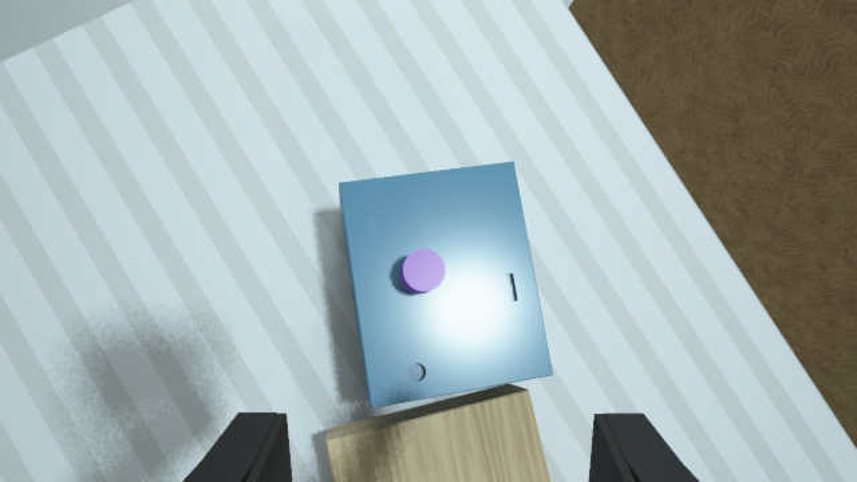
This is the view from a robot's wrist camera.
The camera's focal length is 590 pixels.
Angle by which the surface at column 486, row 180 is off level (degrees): 0°
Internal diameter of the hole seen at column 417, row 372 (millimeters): 9 millimetres
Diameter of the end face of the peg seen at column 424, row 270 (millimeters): 20 millimetres
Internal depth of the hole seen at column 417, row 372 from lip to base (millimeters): 5 millimetres
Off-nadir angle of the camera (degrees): 12°
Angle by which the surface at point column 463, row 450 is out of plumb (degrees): 90°
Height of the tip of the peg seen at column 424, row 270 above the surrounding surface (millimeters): 20 millimetres
